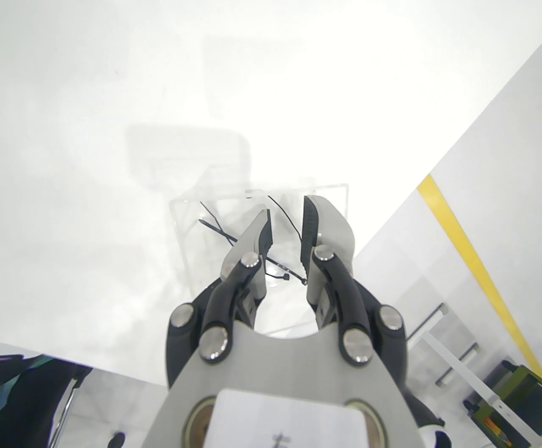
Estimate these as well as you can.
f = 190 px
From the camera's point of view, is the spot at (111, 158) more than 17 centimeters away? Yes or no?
No
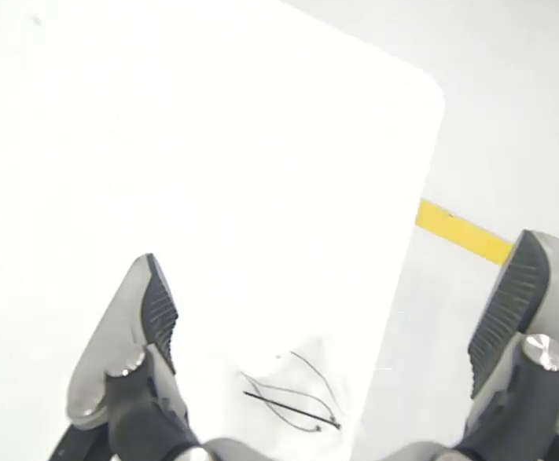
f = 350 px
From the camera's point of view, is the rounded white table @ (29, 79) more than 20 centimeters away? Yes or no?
Yes
